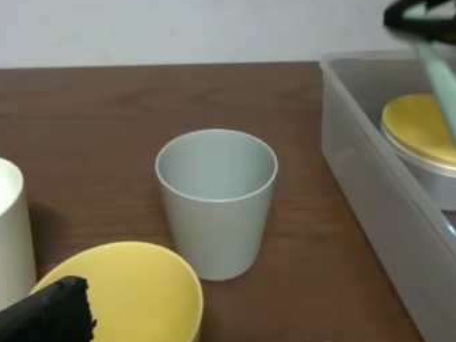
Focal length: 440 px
Width of the cups seen at <215, 201> please. -> 6.9 centimeters
What is the true length of the cups seen at <215, 201>, not its size in pixels? -> 10.3 centimeters
Tell me the distance from the viewpoint to the cups seen at <215, 201>. -> 25.2 centimeters
